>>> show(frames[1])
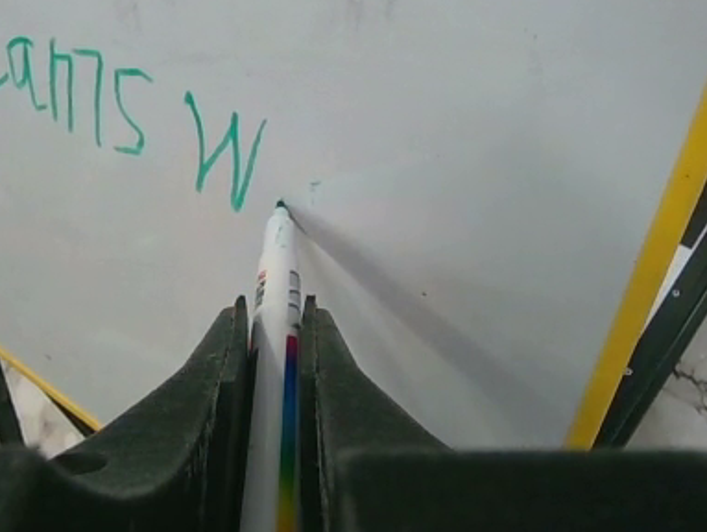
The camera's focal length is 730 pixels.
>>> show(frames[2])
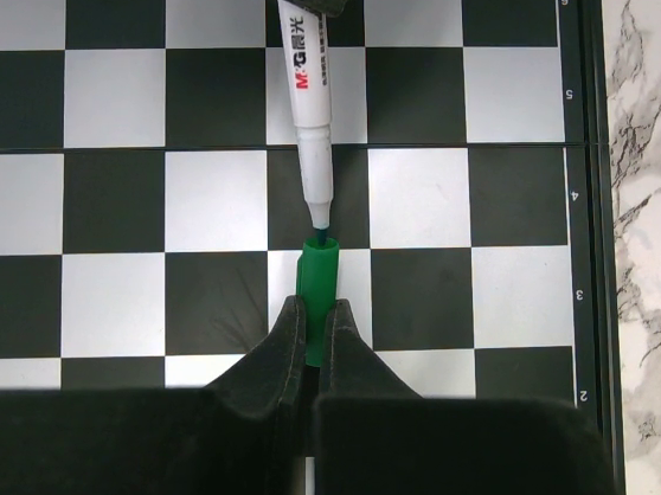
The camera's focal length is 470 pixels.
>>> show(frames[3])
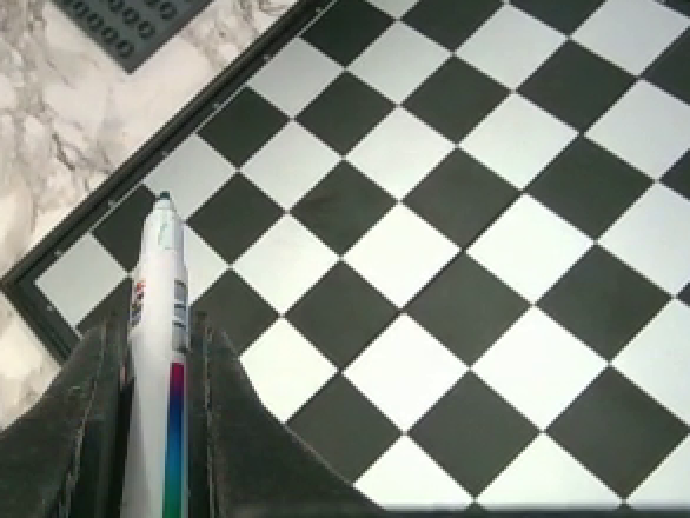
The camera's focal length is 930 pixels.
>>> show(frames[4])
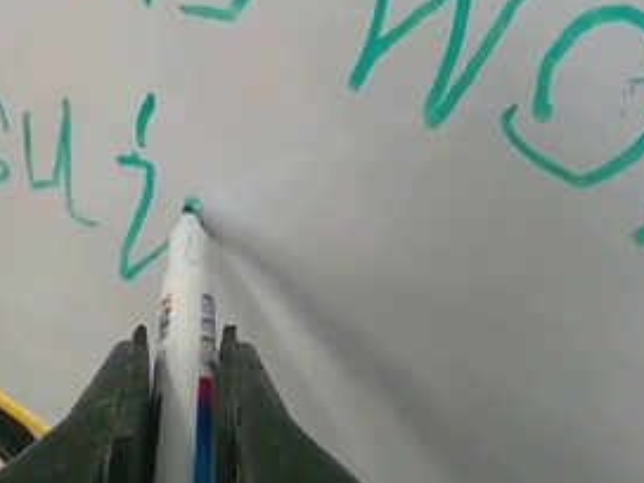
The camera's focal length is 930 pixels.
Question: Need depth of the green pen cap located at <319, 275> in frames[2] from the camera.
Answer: 5.4in

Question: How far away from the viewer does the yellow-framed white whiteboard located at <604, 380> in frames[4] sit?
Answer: 6.5in

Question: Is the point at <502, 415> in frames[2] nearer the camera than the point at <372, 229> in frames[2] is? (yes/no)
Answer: yes

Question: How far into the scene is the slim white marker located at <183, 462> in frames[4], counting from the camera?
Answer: 4.5in

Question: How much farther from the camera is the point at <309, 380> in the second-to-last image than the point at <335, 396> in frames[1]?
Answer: 11.2in

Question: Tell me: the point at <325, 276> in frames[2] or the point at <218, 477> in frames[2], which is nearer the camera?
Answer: the point at <218, 477> in frames[2]

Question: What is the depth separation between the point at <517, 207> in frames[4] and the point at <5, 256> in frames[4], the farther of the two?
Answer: 3.9in

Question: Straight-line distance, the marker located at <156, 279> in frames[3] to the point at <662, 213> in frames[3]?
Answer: 10.7in

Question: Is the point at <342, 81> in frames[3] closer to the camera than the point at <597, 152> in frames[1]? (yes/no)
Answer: no

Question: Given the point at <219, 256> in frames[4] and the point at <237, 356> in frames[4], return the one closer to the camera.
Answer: the point at <237, 356> in frames[4]

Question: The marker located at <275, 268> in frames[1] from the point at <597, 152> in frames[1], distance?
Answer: 2.8in

